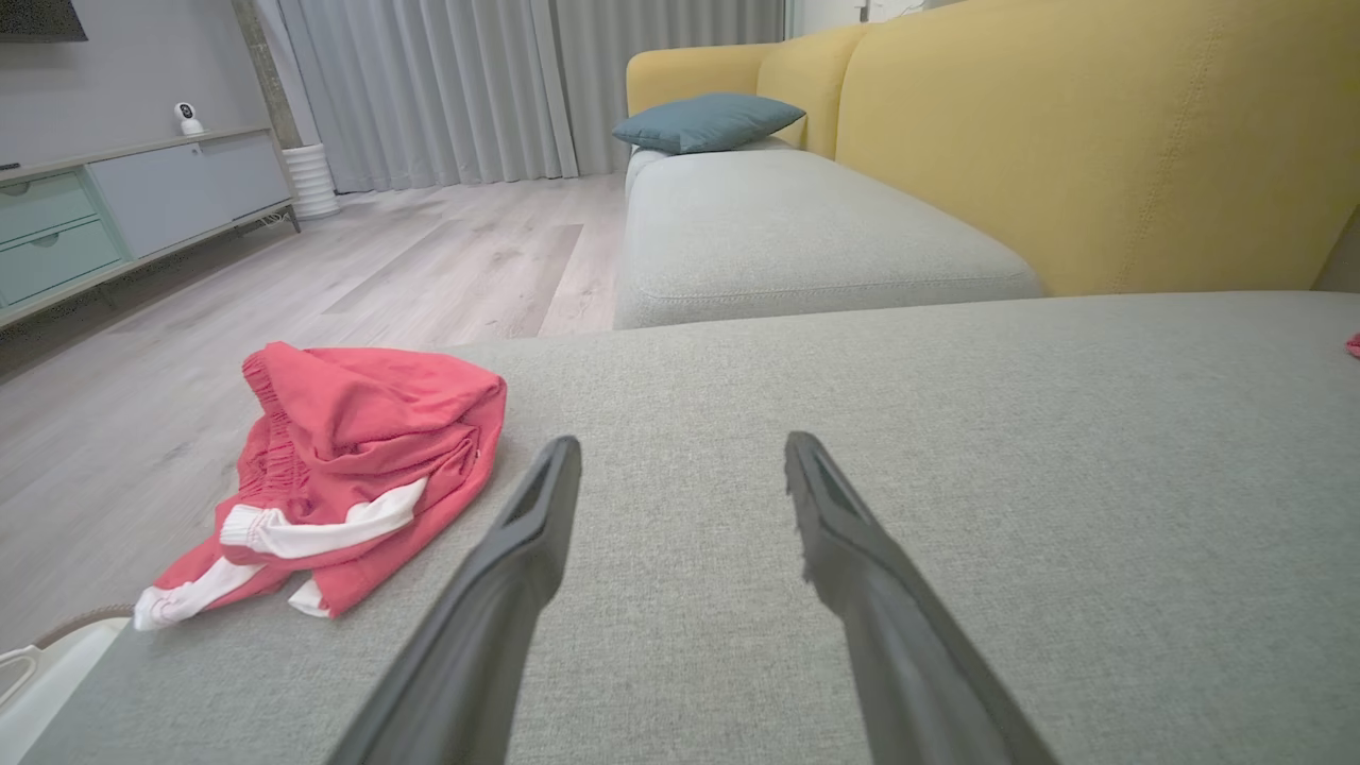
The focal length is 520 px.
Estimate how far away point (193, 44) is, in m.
2.295
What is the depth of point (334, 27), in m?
2.991
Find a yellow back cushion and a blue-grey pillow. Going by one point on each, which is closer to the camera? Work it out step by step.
Yellow back cushion: pixel (1126, 129), depth ≈ 56.5 cm
Blue-grey pillow: pixel (719, 120), depth ≈ 158.7 cm
Comparison: 56.5 < 158.7
Answer: yellow back cushion
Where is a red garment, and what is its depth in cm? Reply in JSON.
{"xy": [379, 423], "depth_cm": 26.8}
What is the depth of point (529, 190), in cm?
313.1
